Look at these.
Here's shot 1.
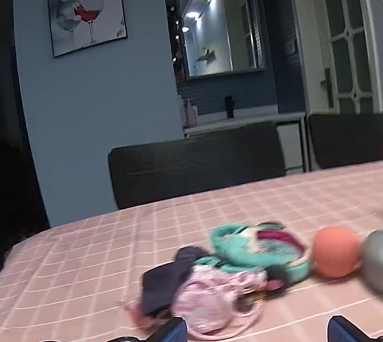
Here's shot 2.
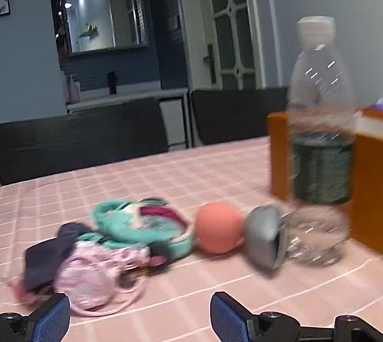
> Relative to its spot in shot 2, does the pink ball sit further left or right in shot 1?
Right.
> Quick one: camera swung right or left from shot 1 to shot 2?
Right.
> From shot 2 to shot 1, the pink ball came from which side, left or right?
Left.
